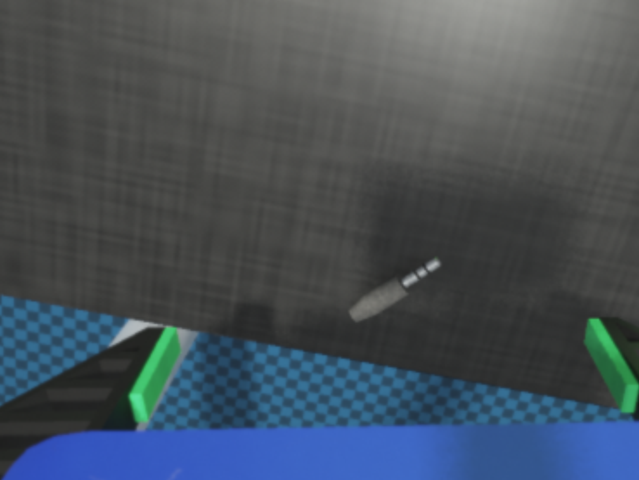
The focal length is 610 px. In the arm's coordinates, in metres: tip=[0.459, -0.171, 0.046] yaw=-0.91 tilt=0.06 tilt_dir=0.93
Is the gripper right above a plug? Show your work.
Plug: pixel (390, 291)
Where the gripper would land: (382, 231)
Offset right in the image ≈ 0.002 m
Offset up in the image ≈ -0.018 m
Image right, in the arm's axes = (cos(yaw), sin(yaw)) = (cos(-0.91), sin(-0.91)) = (0.614, -0.790)
Image up, in the arm's axes = (-sin(yaw), cos(yaw)) = (0.790, 0.614)
Move = offset right · image right + offset up · image up = 0.002 · (0.614, -0.790) + (-0.018) · (0.790, 0.614) = (-0.013, -0.013) m
New position = tip + move = (0.459, -0.171) + (-0.013, -0.013) = (0.446, -0.184) m
Distance to move = √((-0.013)² + (-0.013)²) = 0.018 m
Lined up (within 0.02 m)? 0.018 < 0.02, so yes
